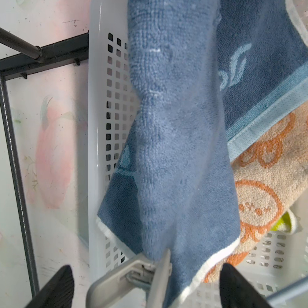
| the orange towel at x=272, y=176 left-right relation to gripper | right |
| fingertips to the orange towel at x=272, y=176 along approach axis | 91 millimeters |
